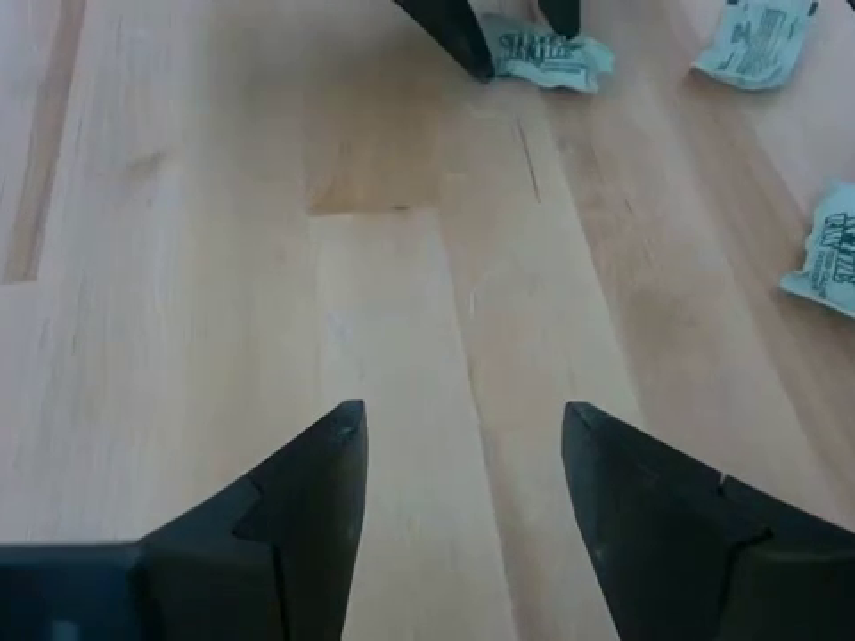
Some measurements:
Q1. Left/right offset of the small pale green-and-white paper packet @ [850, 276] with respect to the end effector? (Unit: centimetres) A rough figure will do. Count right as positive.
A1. +12

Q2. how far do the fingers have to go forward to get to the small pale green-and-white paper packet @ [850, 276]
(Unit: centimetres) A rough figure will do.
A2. 7

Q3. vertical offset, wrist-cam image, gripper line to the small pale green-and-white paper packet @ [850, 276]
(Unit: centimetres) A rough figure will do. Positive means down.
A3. -1

